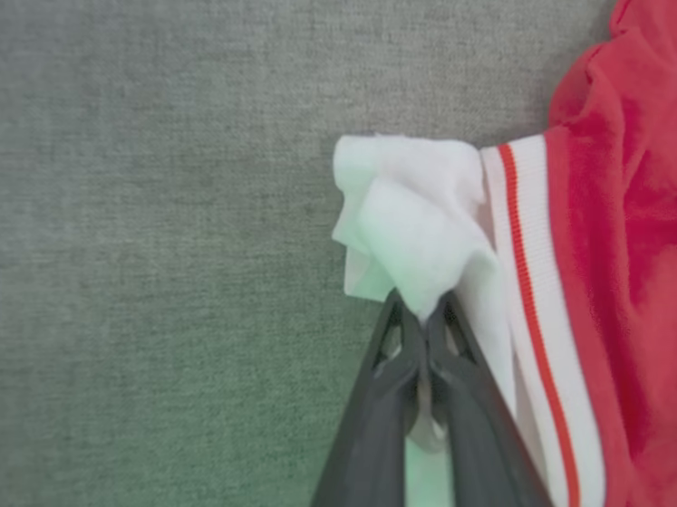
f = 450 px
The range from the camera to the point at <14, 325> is 120 mm.
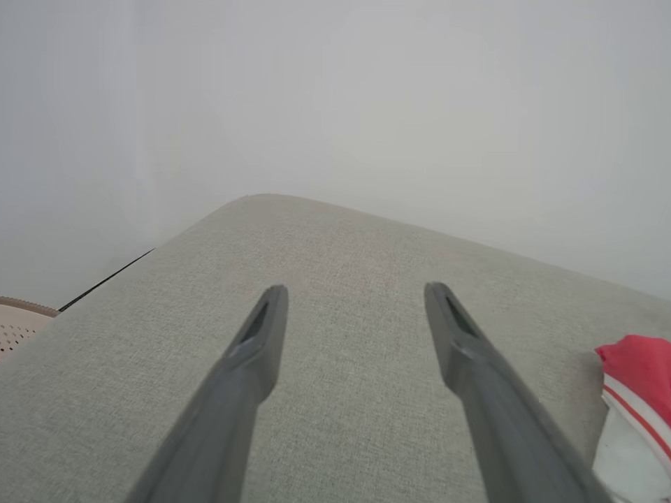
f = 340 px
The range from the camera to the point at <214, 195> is 761 mm.
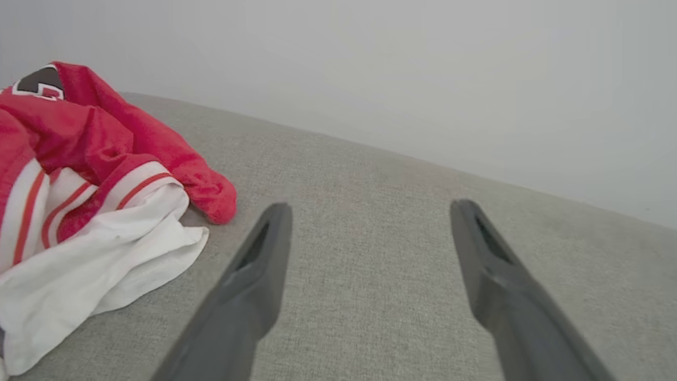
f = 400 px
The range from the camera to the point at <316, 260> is 293 mm.
